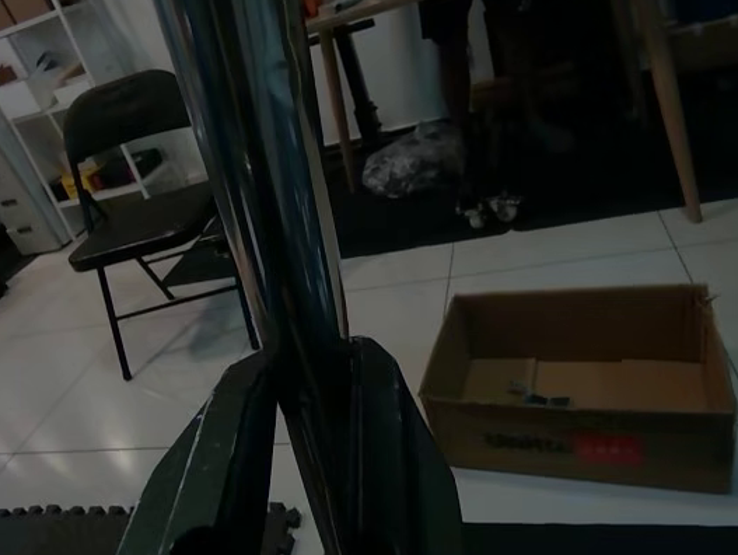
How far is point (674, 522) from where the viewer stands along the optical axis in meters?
0.824

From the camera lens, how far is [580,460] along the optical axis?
887 mm

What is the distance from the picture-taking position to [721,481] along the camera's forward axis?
818 millimetres

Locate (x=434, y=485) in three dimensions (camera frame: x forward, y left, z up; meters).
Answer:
(0.073, -0.009, -0.027)

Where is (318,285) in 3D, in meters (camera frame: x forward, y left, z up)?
(0.091, 0.008, -0.001)

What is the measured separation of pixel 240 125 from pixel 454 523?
6.1 centimetres

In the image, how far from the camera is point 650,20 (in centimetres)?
123.4

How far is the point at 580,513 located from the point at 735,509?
0.703ft

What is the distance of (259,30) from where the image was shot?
0.078 metres

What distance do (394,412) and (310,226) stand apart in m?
0.031

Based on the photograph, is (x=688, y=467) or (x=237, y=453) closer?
(x=237, y=453)

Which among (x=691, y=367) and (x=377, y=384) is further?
(x=691, y=367)

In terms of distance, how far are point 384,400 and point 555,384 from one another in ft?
3.566

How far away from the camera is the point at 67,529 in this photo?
1147mm

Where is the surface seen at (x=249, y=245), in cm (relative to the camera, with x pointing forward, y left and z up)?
(9.0, 1.9, 0.5)

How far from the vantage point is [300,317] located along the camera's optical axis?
91 millimetres

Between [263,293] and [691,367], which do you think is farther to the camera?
[691,367]

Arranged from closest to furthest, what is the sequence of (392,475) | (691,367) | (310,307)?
(392,475), (310,307), (691,367)

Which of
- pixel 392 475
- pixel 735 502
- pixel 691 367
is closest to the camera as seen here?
pixel 392 475

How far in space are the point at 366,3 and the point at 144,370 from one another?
1162 mm

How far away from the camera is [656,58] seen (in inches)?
49.89

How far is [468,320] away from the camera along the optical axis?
116.4 cm

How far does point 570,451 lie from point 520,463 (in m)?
0.093
